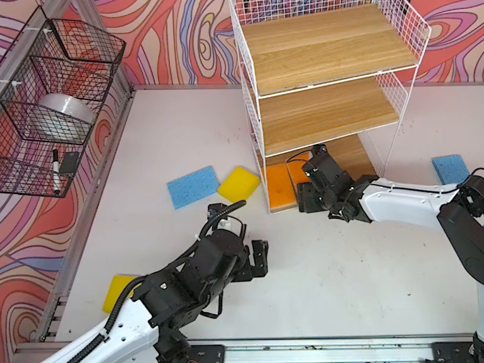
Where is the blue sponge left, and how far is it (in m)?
(199, 184), 0.991 m
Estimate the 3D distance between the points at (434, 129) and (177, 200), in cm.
73.3
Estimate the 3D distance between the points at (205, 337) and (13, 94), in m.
0.611
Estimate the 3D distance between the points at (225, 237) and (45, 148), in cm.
42.0
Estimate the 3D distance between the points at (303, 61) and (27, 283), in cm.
72.0
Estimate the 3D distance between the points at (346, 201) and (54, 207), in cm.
67.6
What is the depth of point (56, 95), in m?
0.756
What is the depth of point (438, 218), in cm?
52.7
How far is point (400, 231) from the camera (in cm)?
92.6
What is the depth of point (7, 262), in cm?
75.3
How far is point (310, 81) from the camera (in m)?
0.668
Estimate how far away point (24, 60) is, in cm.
75.0
